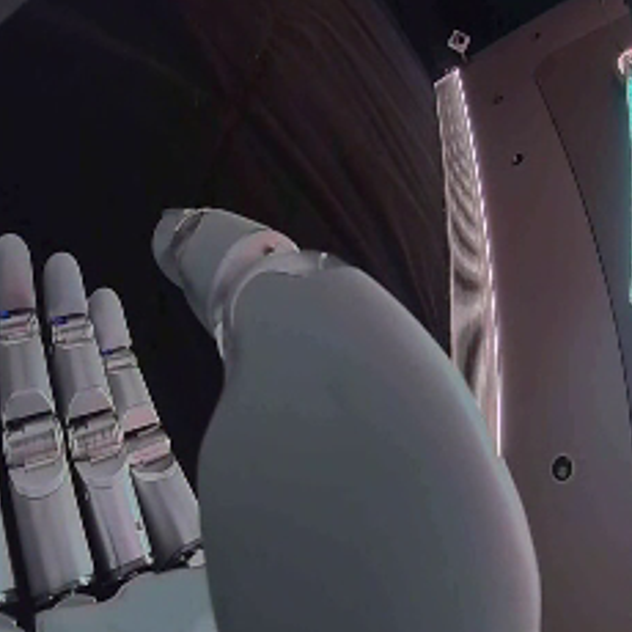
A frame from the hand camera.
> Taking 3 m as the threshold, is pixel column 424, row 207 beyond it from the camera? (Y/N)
N.
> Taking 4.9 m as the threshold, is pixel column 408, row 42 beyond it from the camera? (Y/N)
N.
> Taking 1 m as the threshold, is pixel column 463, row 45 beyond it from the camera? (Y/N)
Y.
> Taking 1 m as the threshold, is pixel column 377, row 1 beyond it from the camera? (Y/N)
Y.
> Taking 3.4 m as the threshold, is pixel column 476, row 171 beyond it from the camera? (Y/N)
N.
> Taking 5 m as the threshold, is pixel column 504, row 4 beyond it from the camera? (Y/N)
N.
